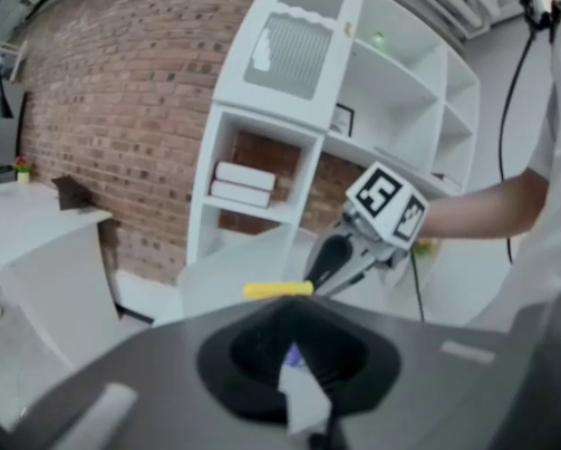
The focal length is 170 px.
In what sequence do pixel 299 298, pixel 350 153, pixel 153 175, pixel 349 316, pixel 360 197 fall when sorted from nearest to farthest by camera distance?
pixel 349 316
pixel 299 298
pixel 360 197
pixel 350 153
pixel 153 175

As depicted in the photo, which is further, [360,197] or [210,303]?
[210,303]

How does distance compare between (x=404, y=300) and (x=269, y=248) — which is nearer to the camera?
(x=269, y=248)

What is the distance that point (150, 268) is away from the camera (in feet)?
2.748

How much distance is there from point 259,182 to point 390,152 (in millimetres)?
396

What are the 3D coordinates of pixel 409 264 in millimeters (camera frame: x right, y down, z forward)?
(672, 217, 733)

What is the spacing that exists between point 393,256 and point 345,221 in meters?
0.086

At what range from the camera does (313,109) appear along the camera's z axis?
0.356 meters

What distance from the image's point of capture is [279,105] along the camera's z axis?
13.79 inches

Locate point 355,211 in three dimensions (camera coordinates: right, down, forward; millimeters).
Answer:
(99, -17, 209)

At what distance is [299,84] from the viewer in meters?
0.342

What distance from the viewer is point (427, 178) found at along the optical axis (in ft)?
1.490

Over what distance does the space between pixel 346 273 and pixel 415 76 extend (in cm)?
67.5

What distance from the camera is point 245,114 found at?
367 mm

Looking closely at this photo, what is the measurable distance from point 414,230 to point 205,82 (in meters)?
0.898

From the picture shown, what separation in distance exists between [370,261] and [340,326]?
0.500 feet

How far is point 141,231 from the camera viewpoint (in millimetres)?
764

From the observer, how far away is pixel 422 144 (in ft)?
1.525

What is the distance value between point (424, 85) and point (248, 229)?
36.39 inches

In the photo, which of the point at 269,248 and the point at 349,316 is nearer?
the point at 349,316

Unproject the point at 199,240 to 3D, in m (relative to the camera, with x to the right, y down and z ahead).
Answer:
(-0.243, 0.049, 0.480)

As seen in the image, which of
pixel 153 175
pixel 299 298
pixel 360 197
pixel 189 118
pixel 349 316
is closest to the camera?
pixel 349 316

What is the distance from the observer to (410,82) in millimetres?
363
